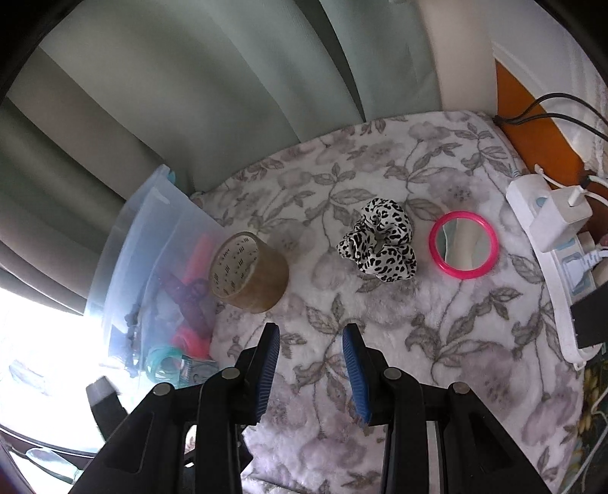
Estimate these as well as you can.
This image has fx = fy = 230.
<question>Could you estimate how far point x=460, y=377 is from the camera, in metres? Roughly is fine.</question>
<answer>0.14</answer>
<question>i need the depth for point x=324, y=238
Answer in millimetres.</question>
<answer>271</answer>
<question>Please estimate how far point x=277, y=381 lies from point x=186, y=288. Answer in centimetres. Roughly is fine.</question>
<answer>16</answer>
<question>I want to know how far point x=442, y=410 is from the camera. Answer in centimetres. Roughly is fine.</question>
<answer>6</answer>
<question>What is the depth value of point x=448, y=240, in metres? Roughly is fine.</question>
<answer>0.20</answer>
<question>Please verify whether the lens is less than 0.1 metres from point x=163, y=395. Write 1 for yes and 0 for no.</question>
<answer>1</answer>
